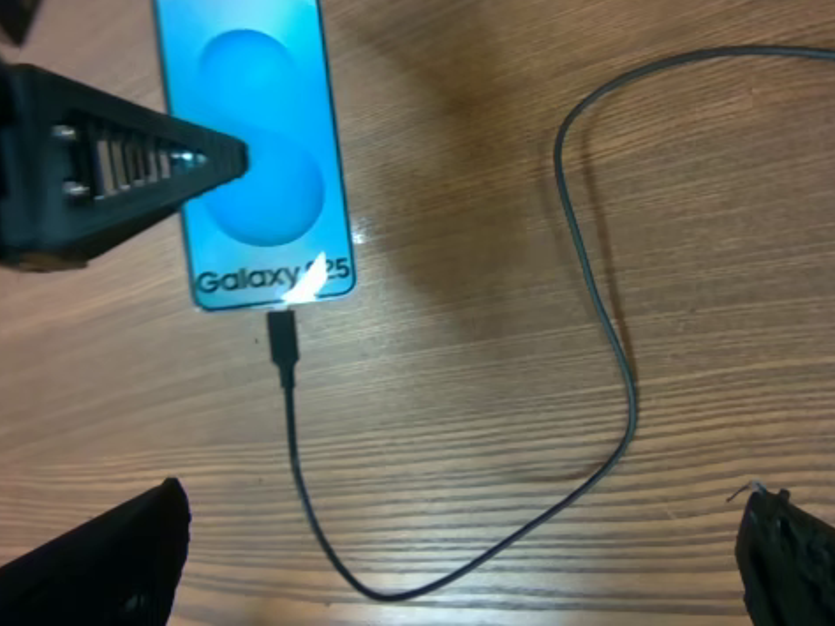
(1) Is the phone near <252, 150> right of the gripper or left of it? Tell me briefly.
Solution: Hmm, left.
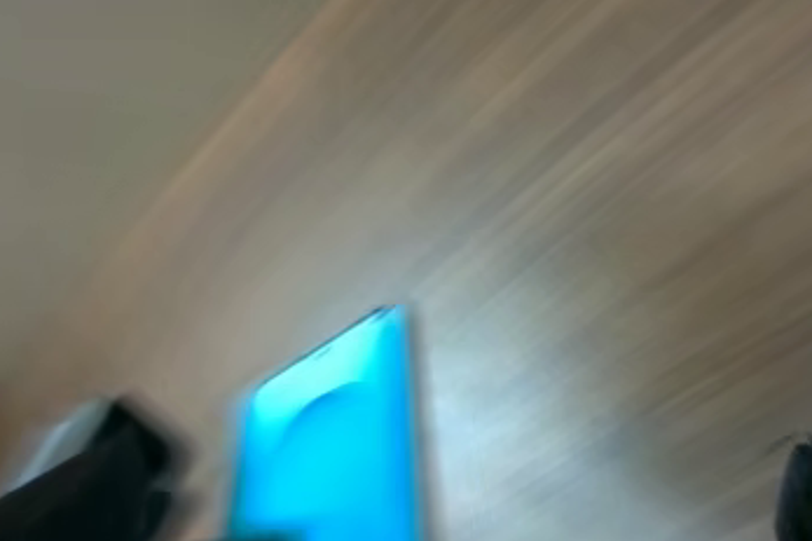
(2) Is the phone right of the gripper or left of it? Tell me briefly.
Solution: Hmm, left.
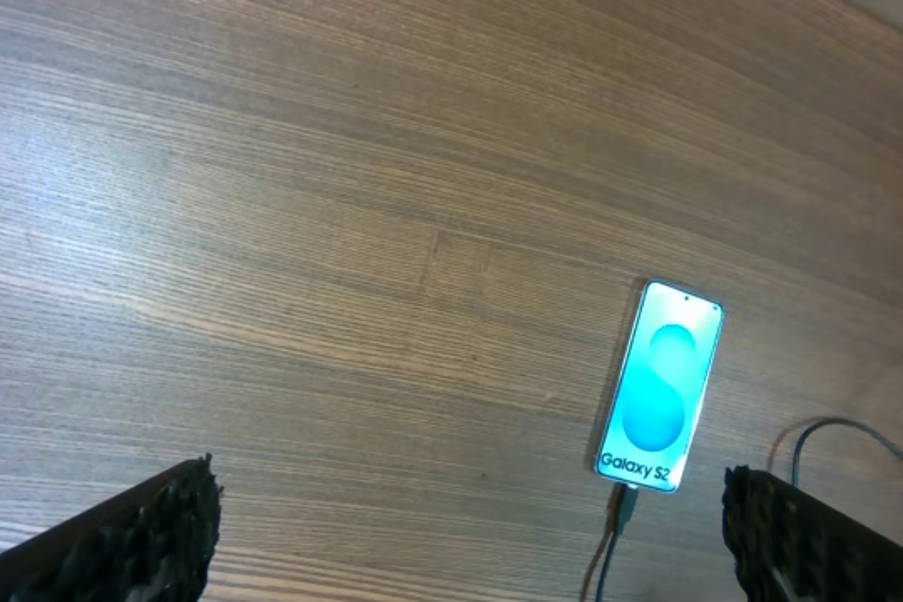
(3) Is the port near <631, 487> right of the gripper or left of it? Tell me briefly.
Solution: Hmm, right.
